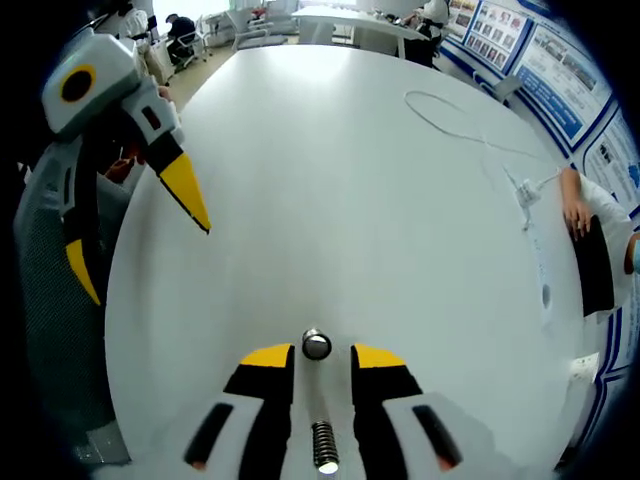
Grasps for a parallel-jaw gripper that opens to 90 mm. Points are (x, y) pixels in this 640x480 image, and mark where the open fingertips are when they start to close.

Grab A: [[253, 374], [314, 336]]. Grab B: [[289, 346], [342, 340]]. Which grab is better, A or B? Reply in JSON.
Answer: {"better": "B", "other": "finger_hits_object"}

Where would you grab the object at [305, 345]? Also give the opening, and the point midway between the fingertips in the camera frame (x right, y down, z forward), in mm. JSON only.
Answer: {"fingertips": [[289, 353], [342, 336]], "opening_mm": 42, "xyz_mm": [-6, 74, 146]}

